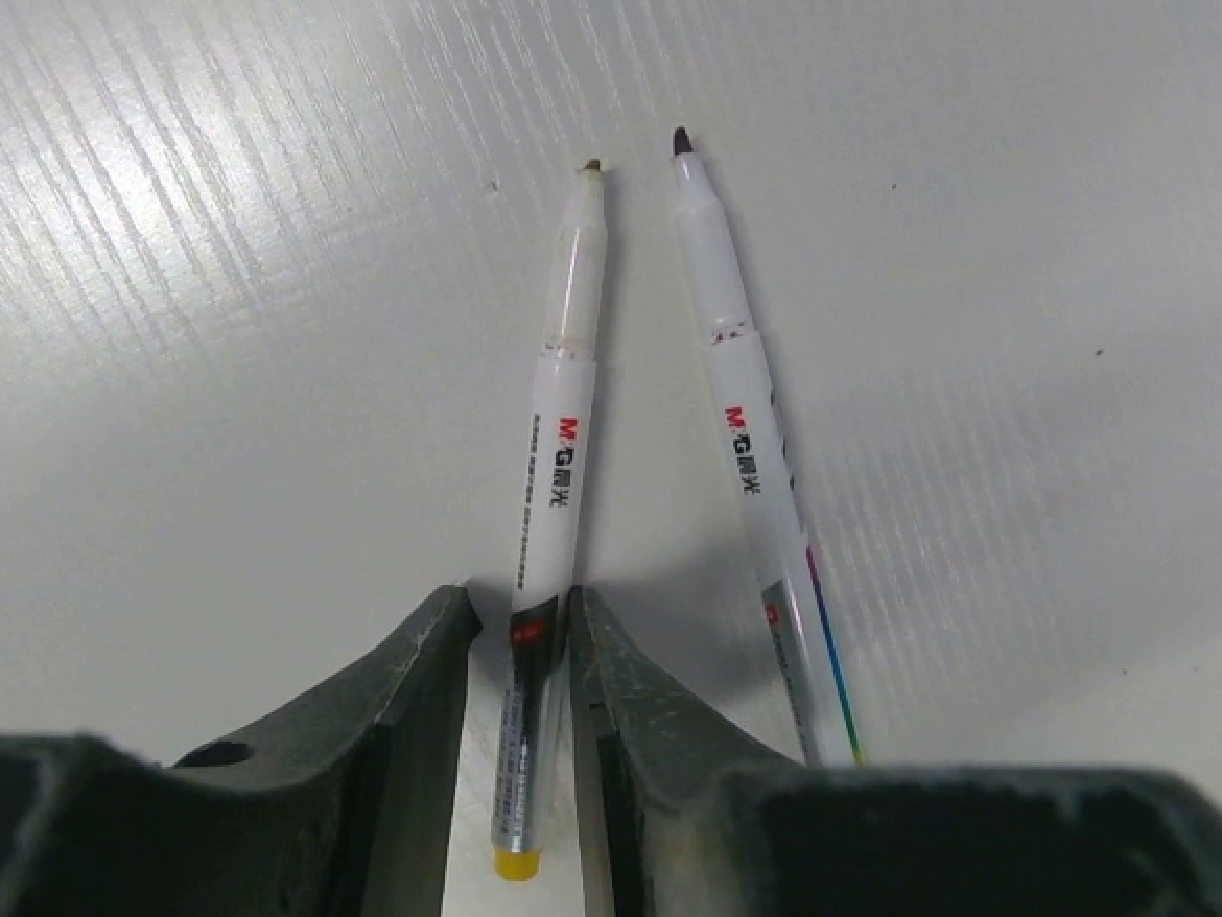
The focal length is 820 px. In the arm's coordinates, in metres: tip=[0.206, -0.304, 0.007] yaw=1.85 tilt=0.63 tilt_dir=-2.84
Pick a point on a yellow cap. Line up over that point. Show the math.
Yellow cap: at (514, 865)
Spot straight below the gripper: (558, 610)
Offset right in the picture ≈ -0.008 m
Offset up in the picture ≈ -0.054 m
Picture right, in the arm's axes = (cos(yaw), sin(yaw)) = (cos(1.85), sin(1.85)) = (-0.276, 0.961)
Picture up, in the arm's axes = (-sin(yaw), cos(yaw)) = (-0.961, -0.276)
Move = offset right × picture right + offset up × picture up = -0.008 × (-0.276, 0.961) + (-0.054) × (-0.961, -0.276) = (0.054, 0.007) m
Goal = tip + move = (0.206, -0.304) + (0.054, 0.007) = (0.260, -0.297) m
Length of the move = √(0.054² + 0.007²) = 0.054 m
Lined up already (within 0.02 m)? 0.054 ≥ 0.02, so no
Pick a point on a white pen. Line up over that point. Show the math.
White pen: at (736, 360)
Spot straight below the gripper: (558, 610)
Offset right in the picture ≈ 0.029 m
Offset up in the picture ≈ 0.045 m
Picture right, in the arm's axes = (cos(yaw), sin(yaw)) = (cos(1.85), sin(1.85)) = (-0.276, 0.961)
Picture up, in the arm's axes = (-sin(yaw), cos(yaw)) = (-0.961, -0.276)
Move = offset right × picture right + offset up × picture up = 0.029 × (-0.276, 0.961) + 0.045 × (-0.961, -0.276) = (-0.051, 0.015) m
Goal = tip + move = (0.206, -0.304) + (-0.051, 0.015) = (0.155, -0.289) m
Length of the move = √((-0.051)² + 0.015²) = 0.053 m
Lined up already (within 0.02 m)? 0.053 ≥ 0.02, so no
